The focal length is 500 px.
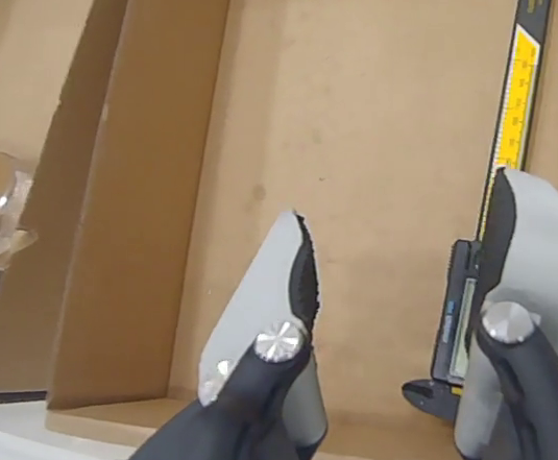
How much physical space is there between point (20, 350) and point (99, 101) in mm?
130

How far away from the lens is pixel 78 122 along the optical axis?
0.281m

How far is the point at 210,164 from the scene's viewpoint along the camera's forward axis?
0.296 meters

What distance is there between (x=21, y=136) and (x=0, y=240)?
8.1 cm

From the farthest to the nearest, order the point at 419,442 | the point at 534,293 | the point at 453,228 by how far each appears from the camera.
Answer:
the point at 453,228, the point at 419,442, the point at 534,293

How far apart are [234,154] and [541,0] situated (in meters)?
0.179

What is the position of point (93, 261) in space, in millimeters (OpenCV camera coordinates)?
(-80, 14, 242)

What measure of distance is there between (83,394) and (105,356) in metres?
0.019

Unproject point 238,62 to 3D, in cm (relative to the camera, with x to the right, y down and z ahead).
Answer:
(-2.3, -9.9, 30.5)

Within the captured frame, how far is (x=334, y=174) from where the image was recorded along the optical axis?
25.6cm

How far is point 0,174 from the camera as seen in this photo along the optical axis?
1.105 ft

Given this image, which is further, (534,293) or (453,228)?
(453,228)

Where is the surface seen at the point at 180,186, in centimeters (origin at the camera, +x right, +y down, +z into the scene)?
(-5.1, -2.4, 28.5)

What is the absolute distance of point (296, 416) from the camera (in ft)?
0.293

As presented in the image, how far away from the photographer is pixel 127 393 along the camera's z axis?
9.90 inches

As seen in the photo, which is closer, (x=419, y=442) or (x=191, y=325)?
(x=419, y=442)

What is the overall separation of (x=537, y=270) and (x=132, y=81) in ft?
0.741

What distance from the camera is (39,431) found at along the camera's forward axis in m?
0.185

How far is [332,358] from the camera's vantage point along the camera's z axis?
0.765 ft

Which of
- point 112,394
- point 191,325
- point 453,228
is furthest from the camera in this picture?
point 191,325

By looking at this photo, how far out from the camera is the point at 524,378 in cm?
7.1

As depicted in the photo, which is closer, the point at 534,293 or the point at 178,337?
the point at 534,293

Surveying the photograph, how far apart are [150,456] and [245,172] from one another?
21.2 cm
